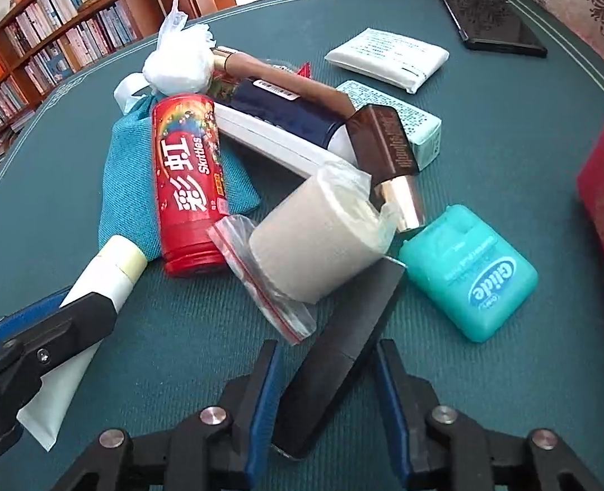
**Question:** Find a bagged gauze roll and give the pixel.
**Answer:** (317, 239)

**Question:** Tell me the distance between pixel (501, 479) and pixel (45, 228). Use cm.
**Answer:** Somewhere around 32.5 cm.

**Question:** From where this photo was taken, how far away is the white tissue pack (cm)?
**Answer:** The depth is 20.2 cm.

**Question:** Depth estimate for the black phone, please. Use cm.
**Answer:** Roughly 23.8 cm from the viewpoint.

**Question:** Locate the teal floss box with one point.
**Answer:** (474, 272)

